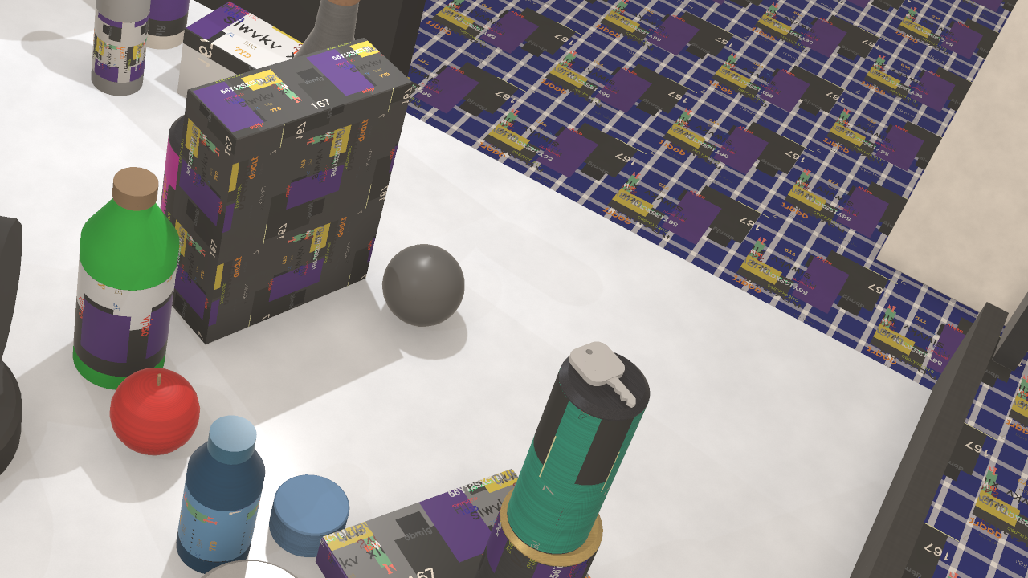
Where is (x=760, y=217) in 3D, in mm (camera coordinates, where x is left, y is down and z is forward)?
(-448, -131, 2822)

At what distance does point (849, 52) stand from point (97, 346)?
2471 mm

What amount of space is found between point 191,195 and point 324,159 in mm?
100

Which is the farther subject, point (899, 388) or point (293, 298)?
point (899, 388)

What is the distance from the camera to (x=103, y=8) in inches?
52.20

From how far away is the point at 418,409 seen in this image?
1204mm

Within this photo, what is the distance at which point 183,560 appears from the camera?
1054 mm

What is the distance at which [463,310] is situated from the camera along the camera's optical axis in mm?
1295

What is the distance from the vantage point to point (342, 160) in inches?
45.64

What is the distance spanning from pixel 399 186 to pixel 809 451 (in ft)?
1.400

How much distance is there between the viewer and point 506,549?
0.955 m

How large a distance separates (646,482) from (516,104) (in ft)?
5.757

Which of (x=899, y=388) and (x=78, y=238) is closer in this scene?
(x=78, y=238)

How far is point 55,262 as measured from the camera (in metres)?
1.223

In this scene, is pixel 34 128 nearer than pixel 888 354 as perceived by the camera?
Yes

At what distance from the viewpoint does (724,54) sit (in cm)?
318.3

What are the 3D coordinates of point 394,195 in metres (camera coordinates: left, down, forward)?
(0.106, -0.083, 1.378)

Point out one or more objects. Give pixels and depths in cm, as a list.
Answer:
- key (601,368): 86.9 cm
- bottle (221,496): 99.6 cm
